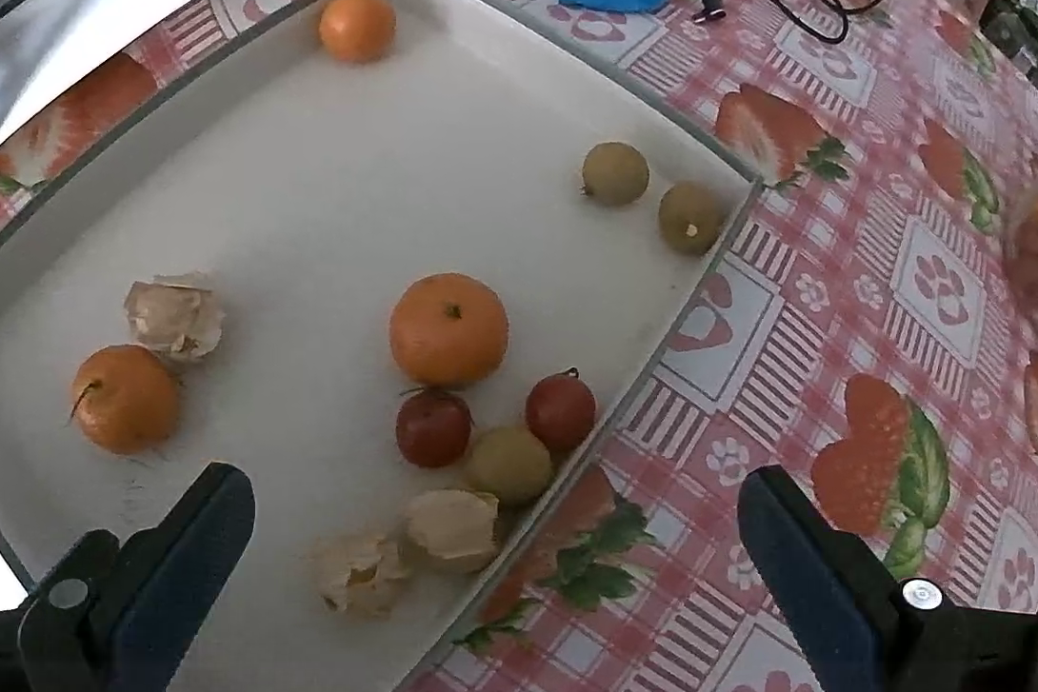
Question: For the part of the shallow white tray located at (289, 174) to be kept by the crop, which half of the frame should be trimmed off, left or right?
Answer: right

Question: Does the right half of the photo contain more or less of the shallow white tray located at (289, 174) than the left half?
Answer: less

